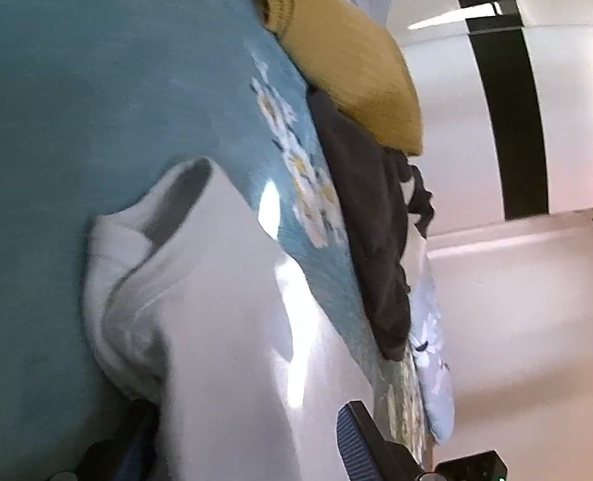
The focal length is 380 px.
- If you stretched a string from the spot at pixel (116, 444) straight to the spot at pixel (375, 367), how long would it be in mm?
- 432 millimetres.
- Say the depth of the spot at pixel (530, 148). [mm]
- 1677 millimetres.
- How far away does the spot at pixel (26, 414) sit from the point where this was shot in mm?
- 73 millimetres.
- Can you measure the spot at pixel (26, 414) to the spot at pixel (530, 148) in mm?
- 2131 millimetres.
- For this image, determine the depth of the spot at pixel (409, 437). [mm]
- 692 millimetres.
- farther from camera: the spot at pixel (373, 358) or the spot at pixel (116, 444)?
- The spot at pixel (373, 358).
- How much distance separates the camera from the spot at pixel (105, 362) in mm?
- 104 millimetres.
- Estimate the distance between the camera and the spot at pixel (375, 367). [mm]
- 469 millimetres.
